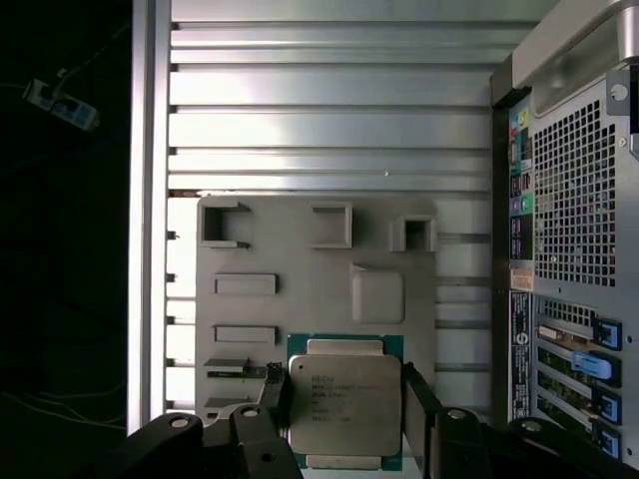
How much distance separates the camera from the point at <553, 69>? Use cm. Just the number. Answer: 27.0
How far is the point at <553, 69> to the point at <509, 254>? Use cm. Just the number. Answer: 14.9
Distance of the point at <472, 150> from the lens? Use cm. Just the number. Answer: 36.2
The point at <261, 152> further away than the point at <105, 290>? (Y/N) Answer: N
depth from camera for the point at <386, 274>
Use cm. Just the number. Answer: 22.1
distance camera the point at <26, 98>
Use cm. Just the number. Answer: 120.8
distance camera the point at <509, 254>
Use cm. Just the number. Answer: 34.3
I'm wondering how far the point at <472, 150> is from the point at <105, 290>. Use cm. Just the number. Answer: 117.2
